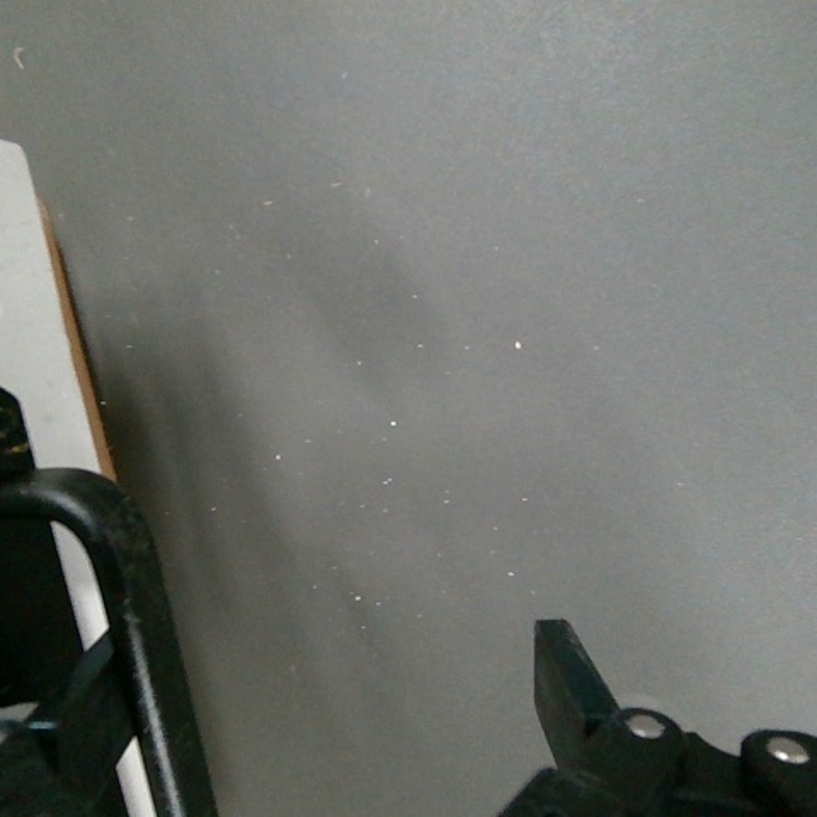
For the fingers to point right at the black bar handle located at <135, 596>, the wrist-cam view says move up.
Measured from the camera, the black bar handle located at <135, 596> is 13.5 centimetres away.
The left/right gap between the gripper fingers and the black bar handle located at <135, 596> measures 4.1 centimetres left.
